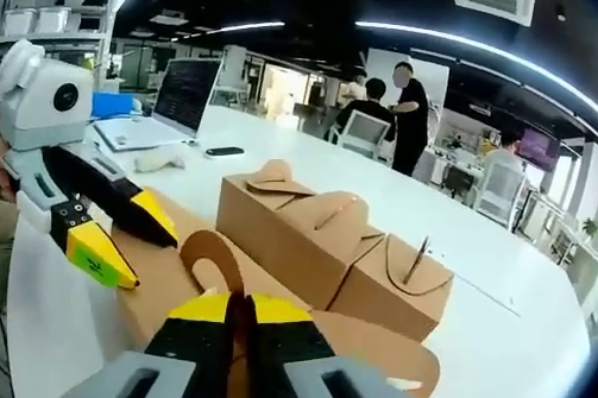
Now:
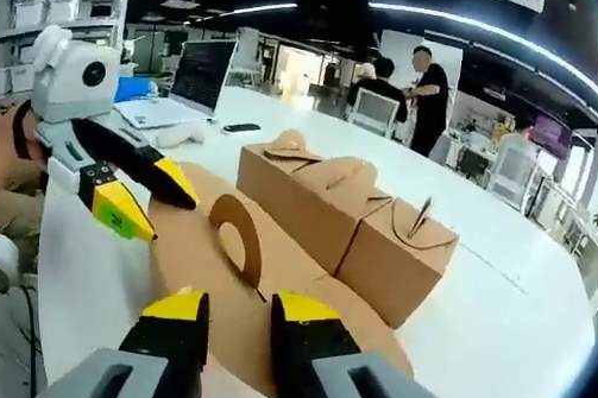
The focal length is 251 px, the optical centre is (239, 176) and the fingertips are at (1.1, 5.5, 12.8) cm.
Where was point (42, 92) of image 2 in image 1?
[10, 115]
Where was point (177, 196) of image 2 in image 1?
[155, 233]
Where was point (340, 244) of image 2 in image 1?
[329, 288]
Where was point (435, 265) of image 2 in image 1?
[432, 312]
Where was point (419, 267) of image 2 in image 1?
[415, 315]
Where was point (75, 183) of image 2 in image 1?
[46, 222]
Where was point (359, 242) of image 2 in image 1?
[349, 288]
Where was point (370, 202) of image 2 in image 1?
[362, 242]
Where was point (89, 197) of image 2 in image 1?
[63, 239]
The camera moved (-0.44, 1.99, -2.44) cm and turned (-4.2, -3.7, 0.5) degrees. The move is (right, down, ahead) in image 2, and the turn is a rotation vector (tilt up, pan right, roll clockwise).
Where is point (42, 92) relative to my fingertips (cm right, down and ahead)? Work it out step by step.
In image 1: (10, 115)
Lens distortion: too large to triangulate
Estimated depth ~ 14.2 cm
Right of the camera ~ -15.5 cm
Down from the camera ~ -6.7 cm
From the fingertips = (right, down, depth) - fingertips = (-15.5, -6.7, 14.2) - (1.1, 5.5, 12.8) = (-16.6, -12.2, 1.4) cm
Is that point where the fingertips would close? no
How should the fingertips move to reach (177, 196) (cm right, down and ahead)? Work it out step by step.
In image 1: (155, 233)
Lens distortion: too large to triangulate
Estimated depth ~ 19.6 cm
Right of the camera ~ -5.0 cm
Down from the camera ~ 1.6 cm
From the fingertips = (right, down, depth) - fingertips = (-5.0, 1.6, 19.6) - (1.1, 5.5, 12.8) = (-6.1, -3.9, 6.8) cm
Is that point where the fingertips would close? no
